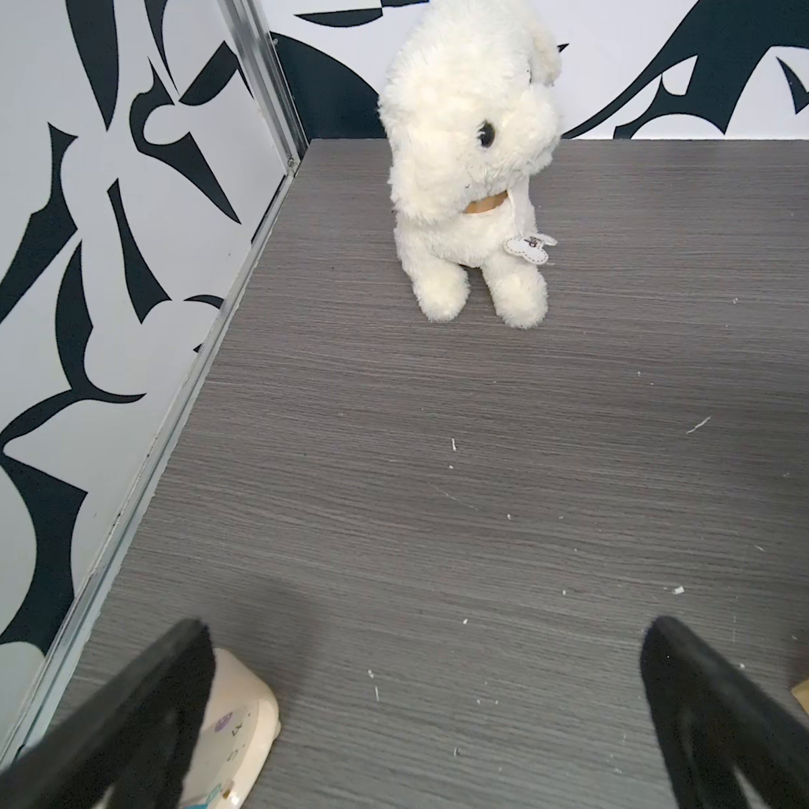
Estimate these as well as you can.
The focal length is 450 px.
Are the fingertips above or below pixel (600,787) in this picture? above
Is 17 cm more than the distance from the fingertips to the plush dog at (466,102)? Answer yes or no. no
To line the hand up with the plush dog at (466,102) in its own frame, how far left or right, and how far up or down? 2.8 cm right; 10.8 cm up
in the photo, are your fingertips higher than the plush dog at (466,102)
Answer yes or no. no
